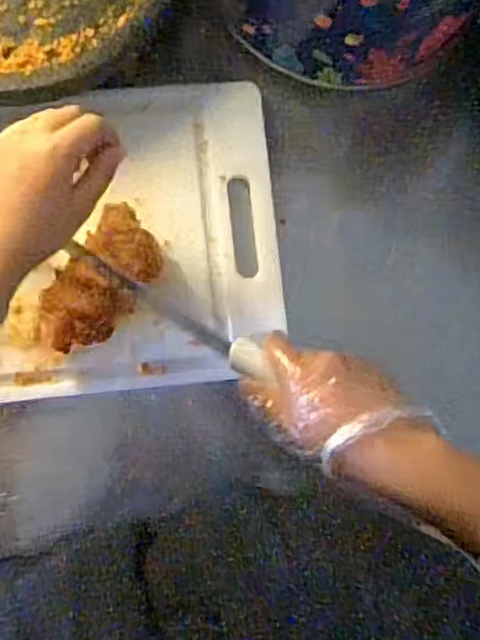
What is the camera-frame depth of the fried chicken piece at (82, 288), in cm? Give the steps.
Edge pixels: (133, 208), (4, 343)
True span across the line of sight ≈ 14.4 cm
Span in pixels = √((133 - 4)² + (343 - 208)²) = 187 px
Focal length ≈ 680 px
Depth = focal length × true span / span in pixels = 680 × 14.4 / 187 = 52.4 cm
